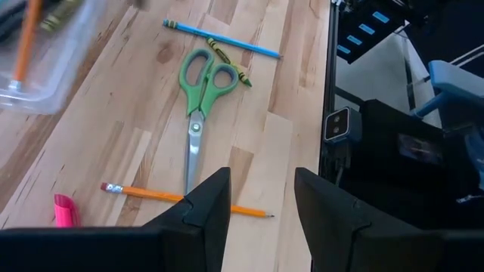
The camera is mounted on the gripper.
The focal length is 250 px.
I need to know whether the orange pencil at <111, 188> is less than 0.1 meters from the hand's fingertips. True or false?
False
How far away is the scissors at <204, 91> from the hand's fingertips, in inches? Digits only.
8.9
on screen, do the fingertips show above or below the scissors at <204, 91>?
Below
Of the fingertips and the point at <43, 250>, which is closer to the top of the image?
The fingertips
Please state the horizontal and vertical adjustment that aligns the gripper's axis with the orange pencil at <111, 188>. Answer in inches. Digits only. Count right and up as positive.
[-5.5, -2.9]
